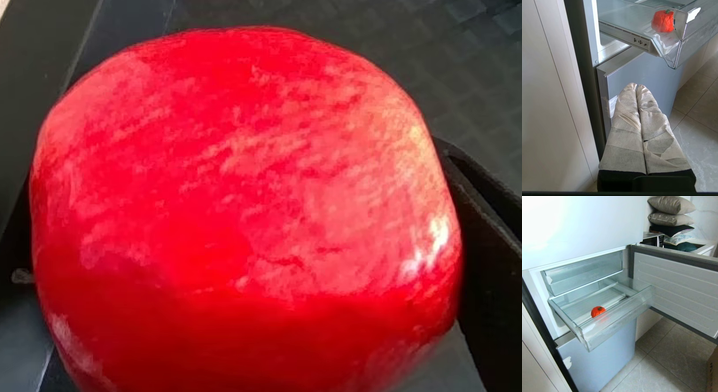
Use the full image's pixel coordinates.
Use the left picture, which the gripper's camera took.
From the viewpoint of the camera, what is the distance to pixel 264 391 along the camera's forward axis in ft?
0.275

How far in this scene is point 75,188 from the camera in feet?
0.283

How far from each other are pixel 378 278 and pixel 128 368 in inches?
1.48

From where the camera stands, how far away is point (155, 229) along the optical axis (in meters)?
0.081

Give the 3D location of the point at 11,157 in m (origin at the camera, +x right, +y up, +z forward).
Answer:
(-0.062, 0.009, 0.134)

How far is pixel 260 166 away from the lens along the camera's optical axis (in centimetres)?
8.6

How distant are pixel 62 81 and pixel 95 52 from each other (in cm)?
1.4

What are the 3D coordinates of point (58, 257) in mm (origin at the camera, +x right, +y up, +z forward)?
(-32, -10, 86)

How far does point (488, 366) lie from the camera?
101 millimetres

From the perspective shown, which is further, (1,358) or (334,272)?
(1,358)

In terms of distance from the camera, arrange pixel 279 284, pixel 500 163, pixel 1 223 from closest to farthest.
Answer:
1. pixel 279 284
2. pixel 1 223
3. pixel 500 163

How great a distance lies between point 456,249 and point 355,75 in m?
0.031

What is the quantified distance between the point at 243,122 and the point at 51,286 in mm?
40

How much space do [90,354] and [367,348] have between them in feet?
0.130

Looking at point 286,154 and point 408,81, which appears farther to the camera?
point 408,81

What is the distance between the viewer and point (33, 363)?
13.8 centimetres

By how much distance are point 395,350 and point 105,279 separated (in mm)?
43

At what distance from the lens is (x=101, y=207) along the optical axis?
0.084 m

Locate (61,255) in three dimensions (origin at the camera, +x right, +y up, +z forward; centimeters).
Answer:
(-3.1, -0.9, 8.5)

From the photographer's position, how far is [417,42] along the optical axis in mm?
189

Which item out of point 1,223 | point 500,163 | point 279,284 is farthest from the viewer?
point 500,163

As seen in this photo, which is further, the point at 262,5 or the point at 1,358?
the point at 262,5

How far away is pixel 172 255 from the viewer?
0.080 meters
